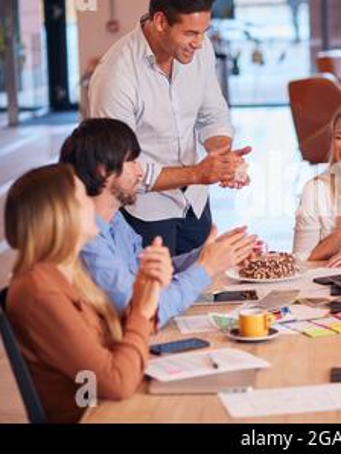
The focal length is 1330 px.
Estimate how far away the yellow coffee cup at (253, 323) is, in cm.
351.2
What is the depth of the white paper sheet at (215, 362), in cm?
325.6
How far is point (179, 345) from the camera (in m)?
3.446
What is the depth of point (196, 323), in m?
3.715
